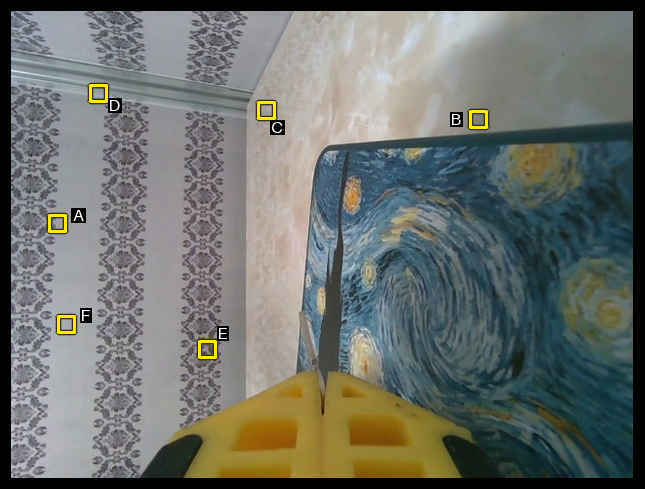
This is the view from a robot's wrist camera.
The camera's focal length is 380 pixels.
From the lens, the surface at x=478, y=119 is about 177 mm away.
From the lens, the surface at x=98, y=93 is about 652 mm away.
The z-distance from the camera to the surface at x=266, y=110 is 560 mm.
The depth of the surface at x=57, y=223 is 620 mm.
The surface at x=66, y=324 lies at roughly 616 mm from the camera.
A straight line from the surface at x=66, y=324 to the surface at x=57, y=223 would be 166 mm long.
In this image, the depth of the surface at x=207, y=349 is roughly 696 mm.
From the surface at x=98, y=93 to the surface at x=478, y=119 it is 692 mm.
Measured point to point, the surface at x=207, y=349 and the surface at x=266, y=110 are 428 mm apart.
